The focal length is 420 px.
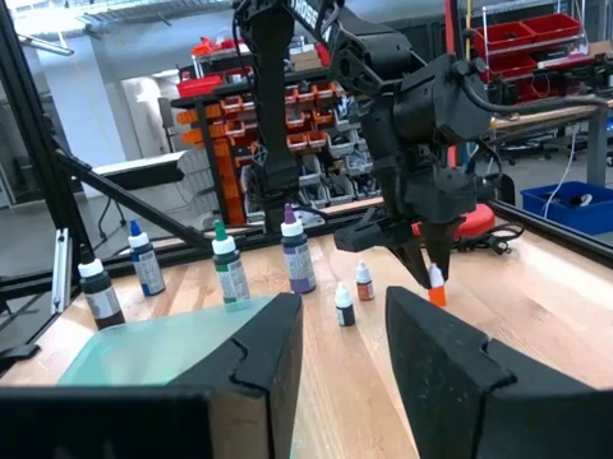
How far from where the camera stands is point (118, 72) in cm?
447.4

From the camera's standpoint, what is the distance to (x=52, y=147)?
692 millimetres

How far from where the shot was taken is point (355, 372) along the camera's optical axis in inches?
14.59

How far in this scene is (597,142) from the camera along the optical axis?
2651 millimetres

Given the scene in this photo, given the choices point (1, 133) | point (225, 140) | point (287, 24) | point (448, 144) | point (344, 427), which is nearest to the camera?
point (344, 427)

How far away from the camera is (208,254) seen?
0.759 metres

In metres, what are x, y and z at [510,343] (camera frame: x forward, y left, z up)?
(0.372, -0.184, -0.103)

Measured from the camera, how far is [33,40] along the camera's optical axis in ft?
13.901

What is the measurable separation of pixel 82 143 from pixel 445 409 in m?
5.292

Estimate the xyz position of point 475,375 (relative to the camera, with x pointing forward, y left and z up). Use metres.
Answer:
(0.063, -0.026, -0.022)

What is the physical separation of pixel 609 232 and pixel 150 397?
2872 mm

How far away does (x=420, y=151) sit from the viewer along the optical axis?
1.349ft

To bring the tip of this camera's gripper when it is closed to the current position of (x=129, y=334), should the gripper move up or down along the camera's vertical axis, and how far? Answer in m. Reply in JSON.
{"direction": "down", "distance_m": 0.086}

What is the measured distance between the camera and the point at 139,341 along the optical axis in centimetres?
41.2

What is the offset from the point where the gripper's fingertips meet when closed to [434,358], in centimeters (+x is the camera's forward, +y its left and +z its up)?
(-3.4, -1.3, -0.5)

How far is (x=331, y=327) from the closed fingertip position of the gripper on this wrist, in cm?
35.7

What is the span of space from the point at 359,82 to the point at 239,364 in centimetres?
38.4

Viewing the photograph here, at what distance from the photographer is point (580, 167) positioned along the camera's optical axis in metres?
3.158

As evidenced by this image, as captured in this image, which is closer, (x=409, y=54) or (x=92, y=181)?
(x=409, y=54)

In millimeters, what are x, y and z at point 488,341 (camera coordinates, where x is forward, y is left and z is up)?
(74, -33, -20)

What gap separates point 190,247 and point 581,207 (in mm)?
2307

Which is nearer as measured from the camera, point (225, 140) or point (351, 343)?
point (351, 343)

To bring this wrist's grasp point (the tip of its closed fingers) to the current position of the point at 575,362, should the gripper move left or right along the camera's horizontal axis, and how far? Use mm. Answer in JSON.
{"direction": "right", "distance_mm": 208}

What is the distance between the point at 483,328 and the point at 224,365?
0.392m

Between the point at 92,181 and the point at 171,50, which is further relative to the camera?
the point at 171,50

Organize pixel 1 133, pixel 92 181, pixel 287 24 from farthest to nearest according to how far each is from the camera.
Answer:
pixel 1 133 → pixel 92 181 → pixel 287 24

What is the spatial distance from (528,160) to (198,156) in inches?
112.13
